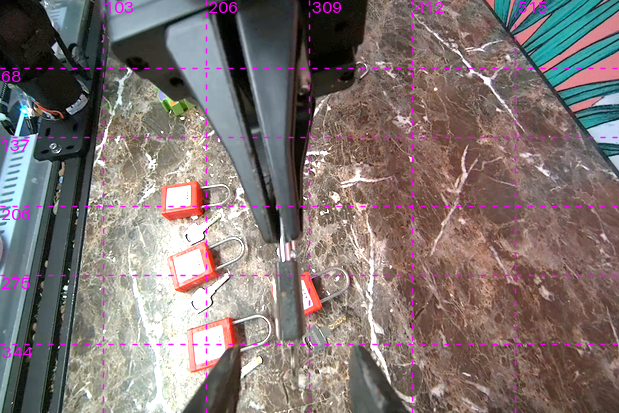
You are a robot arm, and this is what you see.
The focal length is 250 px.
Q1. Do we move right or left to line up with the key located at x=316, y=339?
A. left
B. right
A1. B

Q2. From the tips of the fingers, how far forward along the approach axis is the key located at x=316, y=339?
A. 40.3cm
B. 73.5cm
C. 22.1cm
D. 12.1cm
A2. D

